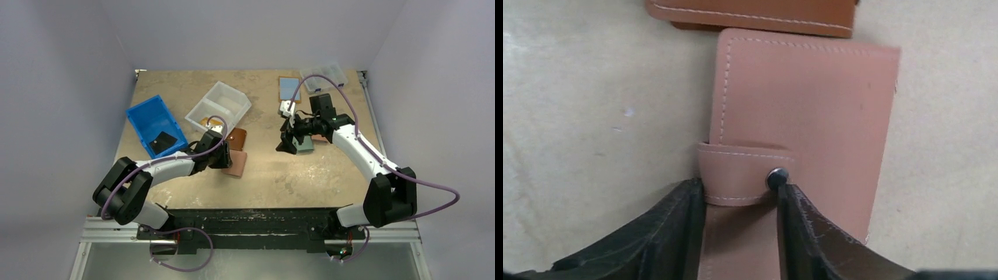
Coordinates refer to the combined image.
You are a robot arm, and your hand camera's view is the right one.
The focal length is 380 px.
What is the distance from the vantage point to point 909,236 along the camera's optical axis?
0.206 meters

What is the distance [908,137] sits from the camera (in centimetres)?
18.7

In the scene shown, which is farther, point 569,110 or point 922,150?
point 922,150

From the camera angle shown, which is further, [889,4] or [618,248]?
[889,4]

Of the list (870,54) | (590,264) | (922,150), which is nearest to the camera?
(590,264)

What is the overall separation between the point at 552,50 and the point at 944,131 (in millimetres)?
181

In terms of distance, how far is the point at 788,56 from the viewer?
0.138 m

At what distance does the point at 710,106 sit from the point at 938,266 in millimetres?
168

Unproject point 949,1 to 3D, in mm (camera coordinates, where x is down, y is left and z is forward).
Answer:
(-65, -94, 173)

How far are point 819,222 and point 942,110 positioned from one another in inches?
4.94

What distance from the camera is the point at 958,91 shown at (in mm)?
189

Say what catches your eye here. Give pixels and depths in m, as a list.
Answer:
- pink card holder (805,117): 0.146 m

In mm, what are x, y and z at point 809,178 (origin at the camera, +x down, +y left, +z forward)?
(16, -24, 154)

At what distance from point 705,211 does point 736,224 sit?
1.4 cm

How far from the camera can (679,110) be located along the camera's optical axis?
147 mm

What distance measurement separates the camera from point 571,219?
14.6 centimetres

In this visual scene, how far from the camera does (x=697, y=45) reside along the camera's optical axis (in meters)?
0.143

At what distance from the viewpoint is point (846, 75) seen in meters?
0.145
